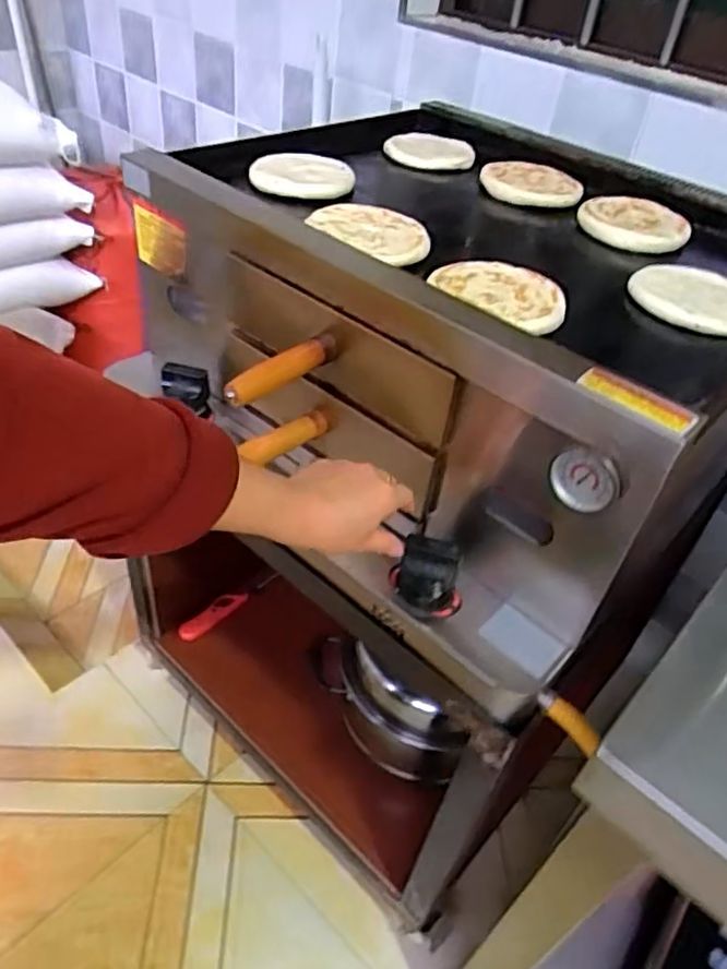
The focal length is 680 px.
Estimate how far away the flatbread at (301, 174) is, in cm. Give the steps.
Endpoints: (247, 176), (355, 176)
Real span ≈ 13.3 cm
Span in the image = 355 − 247 = 108 px
Distance = focal length × real span ÷ span in the image = 680 × 13.3 ÷ 108 = 83.7 cm
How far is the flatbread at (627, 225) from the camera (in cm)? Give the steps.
Endpoints: (576, 213), (691, 236)
Real span ≈ 14.3 cm
Span in the image = √((691 − 576)² + (236 − 213)²) = 117 px
Distance = focal length × real span ÷ span in the image = 680 × 14.3 ÷ 117 = 83.1 cm
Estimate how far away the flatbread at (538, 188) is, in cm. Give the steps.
Endpoints: (478, 177), (583, 195)
Real span ≈ 14.1 cm
Span in the image = √((583 − 478)² + (195 − 177)²) = 107 px
Distance = focal length × real span ÷ span in the image = 680 × 14.1 ÷ 107 = 89.6 cm
